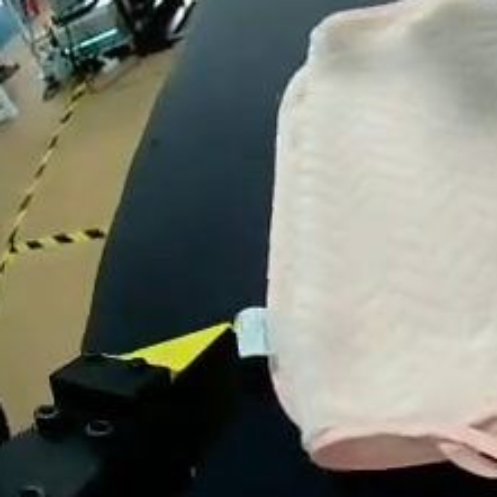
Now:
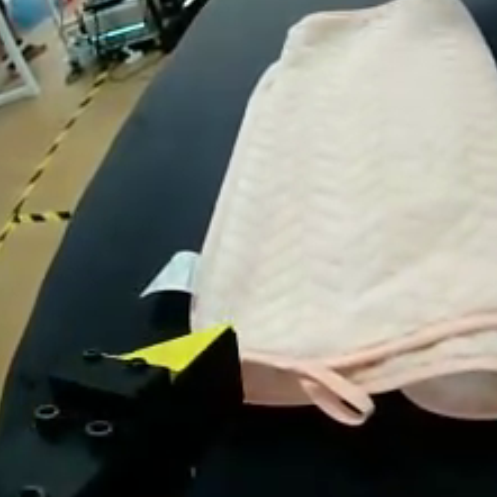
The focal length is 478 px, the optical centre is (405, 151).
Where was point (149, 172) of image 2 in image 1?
[178, 206]
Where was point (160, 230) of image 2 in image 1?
[208, 273]
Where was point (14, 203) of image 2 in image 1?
[8, 233]
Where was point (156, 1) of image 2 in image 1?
[126, 4]
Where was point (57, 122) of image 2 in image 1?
[40, 142]
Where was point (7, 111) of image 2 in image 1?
out of view
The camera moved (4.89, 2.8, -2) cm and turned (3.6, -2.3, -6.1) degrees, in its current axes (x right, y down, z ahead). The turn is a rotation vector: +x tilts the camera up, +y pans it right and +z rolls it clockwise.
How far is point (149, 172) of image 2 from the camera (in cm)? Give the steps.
Same point in image 1: (178, 206)
Lens distortion: too large to triangulate
Depth ~ 35.7 cm
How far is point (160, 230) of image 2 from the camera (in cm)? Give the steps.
Same point in image 1: (208, 273)
Lens distortion: too large to triangulate
Depth ~ 30.8 cm
